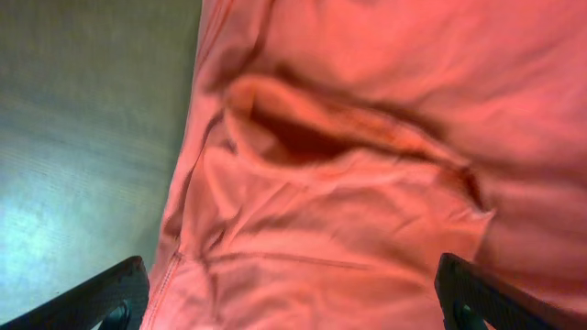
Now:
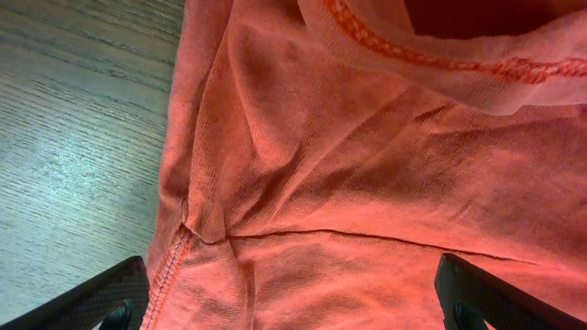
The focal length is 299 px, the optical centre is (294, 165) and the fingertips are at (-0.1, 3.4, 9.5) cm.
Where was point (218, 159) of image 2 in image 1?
[198, 214]
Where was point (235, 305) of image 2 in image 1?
[205, 299]
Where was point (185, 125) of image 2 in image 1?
[179, 196]
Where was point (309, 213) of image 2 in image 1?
[249, 241]
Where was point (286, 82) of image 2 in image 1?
[234, 173]
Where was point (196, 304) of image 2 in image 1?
[182, 300]
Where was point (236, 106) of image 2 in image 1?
[207, 187]
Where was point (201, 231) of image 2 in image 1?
[187, 254]
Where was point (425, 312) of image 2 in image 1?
[328, 307]
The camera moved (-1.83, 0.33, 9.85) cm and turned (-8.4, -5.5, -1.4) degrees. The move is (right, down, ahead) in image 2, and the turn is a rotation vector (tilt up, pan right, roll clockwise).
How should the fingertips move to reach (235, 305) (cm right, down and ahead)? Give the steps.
Same point in image 1: (205, 299)
Lens distortion: small
Corrected for the turn = (205, 299) rotated by (8.4, 5.5, 1.4) degrees = (237, 245)
Shift in y = 245 - 305 = -60 px
Pixels from centre = 245 - 165 = 80 px
Depth = (focal length * move down - pixels from centre * move ahead) / shift = (299 * 0.33 - 80 * 9.85) / (-60) = (98.67 - 788) / (-60) = -689.33 / (-60) = 11.5 cm
Right of the camera = (x - centre x) * depth / focal length = (235 - 294) * 11.5 / 299 = -2.3 cm
Down from the camera = (y - centre y) * depth / focal length = (305 - 165) * 11.5 / 299 = 5.4 cm
Offset = (right, down, depth) - fingertips = (-2.3, 5.4, 11.5) - (-0.1, 3.4, 9.5) = (-2.2, 2.0, 2.0) cm
Is that point where the fingertips would close? no
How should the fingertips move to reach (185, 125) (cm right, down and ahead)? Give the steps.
Same point in image 1: (179, 196)
Lens distortion: small
Corrected for the turn = (179, 196) rotated by (8.4, 5.5, 1.4) degrees = (211, 149)
Shift in x = 211 - 185 = 26 px
Pixels from centre = 211 - 294 = -83 px
Depth = (focal length * move right - pixels from centre * move ahead) / shift = (299 * (-1.83) - (-83) * 9.85) / 26 = (-547.17 - (-817.55)) / 26 = 270.38 / 26 = 10.4 cm
Right of the camera = (x - centre x) * depth / focal length = (185 - 294) * 10.4 / 299 = -3.8 cm
Down from the camera = (y - centre y) * depth / focal length = (125 - 165) * 10.4 / 299 = -1.4 cm
Offset = (right, down, depth) - fingertips = (-3.8, -1.4, 10.4) - (-0.1, 3.4, 9.5) = (-3.7, -4.8, 0.9) cm
Is that point where the fingertips would close? no
